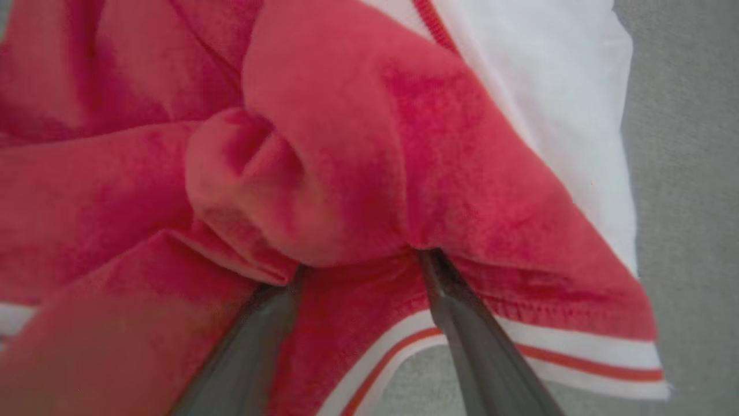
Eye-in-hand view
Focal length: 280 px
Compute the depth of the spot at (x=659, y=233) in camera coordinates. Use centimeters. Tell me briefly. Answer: Somewhere near 14.2 centimeters.
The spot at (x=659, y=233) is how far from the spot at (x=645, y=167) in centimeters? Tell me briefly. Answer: Around 3.6 centimeters.
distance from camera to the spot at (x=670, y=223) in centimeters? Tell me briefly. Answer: About 14.4 centimeters from the camera.
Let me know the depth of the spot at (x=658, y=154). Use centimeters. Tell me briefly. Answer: That's 14.9 centimeters.
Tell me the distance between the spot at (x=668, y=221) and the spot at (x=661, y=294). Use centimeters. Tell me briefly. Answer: Best guess: 3.9 centimeters.
